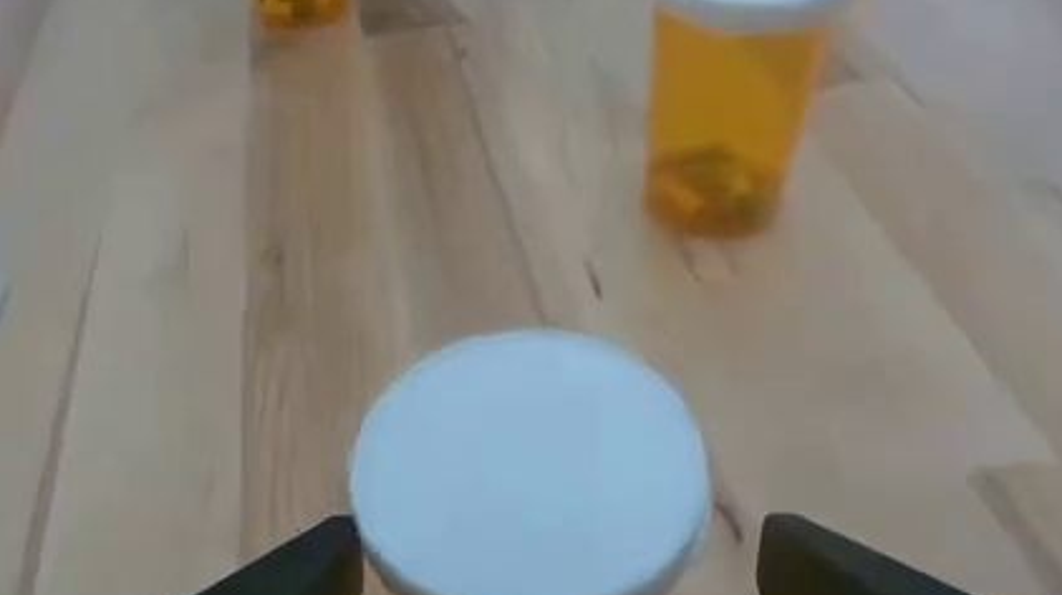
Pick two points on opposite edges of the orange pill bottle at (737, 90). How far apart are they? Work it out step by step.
Actual size ~ 3.8 cm
Opposite edges: (652, 87), (811, 93)
Size in the image = sqrt((811 - 652)**2 + (93 - 87)**2) = 159 px
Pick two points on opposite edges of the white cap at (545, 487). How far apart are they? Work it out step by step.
Actual size ~ 4.3 cm
Opposite edges: (353, 511), (706, 467)
Size in the image = sqrt((706 - 353)**2 + (511 - 467)**2) = 356 px
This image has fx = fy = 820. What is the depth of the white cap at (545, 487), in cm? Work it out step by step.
Depth = focal length * actual size / size in the image = 820 * 4.3 / 356 = 9.9 cm
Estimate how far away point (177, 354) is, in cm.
21.3
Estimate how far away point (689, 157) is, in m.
0.21
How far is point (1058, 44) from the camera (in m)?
0.28
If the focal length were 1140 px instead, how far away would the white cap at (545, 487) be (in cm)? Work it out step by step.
Depth = focal length * actual size / size in the image = 1140 * 4.3 / 356 = 13.8 cm
